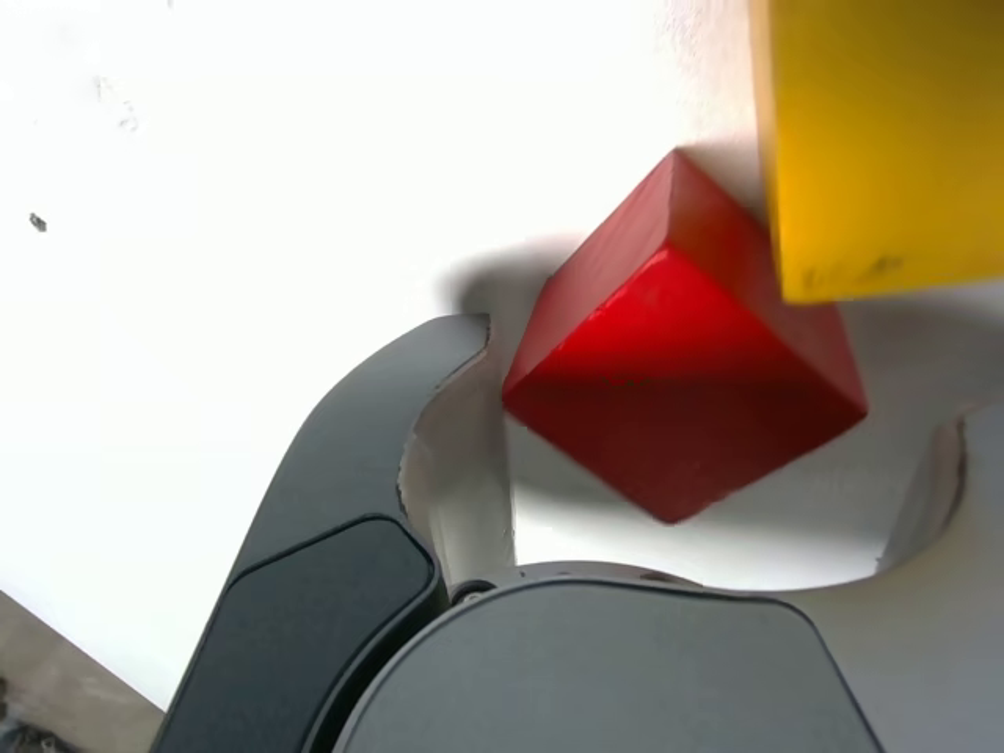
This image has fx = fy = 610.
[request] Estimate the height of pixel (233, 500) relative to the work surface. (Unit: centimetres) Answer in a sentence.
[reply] It's 0.0 centimeters up.
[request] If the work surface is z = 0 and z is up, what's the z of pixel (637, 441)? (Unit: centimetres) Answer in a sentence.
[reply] It's 3.9 centimeters up.
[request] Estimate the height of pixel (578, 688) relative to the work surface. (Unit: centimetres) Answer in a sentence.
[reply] It's 9.1 centimeters up.
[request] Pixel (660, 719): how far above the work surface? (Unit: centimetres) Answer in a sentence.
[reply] Its height is 9.2 centimeters.
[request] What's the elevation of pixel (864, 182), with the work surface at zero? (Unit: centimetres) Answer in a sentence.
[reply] Its height is 3.8 centimeters.
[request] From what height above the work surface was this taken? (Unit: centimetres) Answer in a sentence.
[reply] The camera is at 11.5 centimeters.
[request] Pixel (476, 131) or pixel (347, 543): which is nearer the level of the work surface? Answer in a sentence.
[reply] It's pixel (476, 131).
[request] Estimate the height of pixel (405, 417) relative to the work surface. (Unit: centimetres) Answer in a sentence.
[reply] It's 5.6 centimeters up.
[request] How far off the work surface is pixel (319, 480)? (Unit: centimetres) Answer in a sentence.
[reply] Its height is 6.9 centimeters.
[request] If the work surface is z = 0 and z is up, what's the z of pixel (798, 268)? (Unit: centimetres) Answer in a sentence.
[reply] Its height is 3.8 centimeters.
